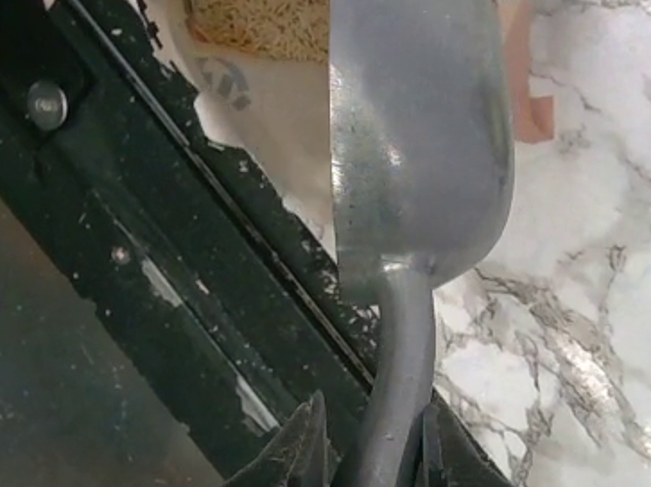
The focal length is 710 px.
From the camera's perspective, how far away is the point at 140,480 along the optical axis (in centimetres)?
48.9

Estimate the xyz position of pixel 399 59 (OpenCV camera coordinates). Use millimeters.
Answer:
(15, -38, 149)

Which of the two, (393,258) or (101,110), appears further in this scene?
(101,110)

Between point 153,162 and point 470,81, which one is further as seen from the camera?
point 153,162

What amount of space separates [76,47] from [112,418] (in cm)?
24.0

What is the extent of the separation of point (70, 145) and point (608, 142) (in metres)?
0.33

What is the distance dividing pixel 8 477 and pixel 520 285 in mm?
419

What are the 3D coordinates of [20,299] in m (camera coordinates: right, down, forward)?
(-0.210, 0.040, 0.510)

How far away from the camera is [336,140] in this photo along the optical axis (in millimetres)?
145

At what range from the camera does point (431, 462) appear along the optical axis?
0.12 m

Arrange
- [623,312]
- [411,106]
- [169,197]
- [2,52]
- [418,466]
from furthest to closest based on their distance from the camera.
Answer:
[2,52] > [169,197] > [623,312] > [411,106] > [418,466]

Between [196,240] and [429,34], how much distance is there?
31.2 cm

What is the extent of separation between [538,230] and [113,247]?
0.27 meters

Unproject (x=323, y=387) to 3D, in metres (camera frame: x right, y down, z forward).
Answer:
(-0.001, 0.087, 0.422)

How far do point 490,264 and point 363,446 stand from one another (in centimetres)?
25.6

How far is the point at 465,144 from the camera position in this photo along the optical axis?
15.2 centimetres

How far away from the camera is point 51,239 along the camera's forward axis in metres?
0.49

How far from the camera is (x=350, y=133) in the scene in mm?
145

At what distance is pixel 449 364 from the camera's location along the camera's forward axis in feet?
1.26

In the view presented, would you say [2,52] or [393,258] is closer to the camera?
[393,258]

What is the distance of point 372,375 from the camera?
1.352 ft

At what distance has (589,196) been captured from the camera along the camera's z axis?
342 millimetres

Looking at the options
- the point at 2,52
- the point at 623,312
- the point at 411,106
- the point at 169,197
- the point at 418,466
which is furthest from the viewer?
the point at 2,52
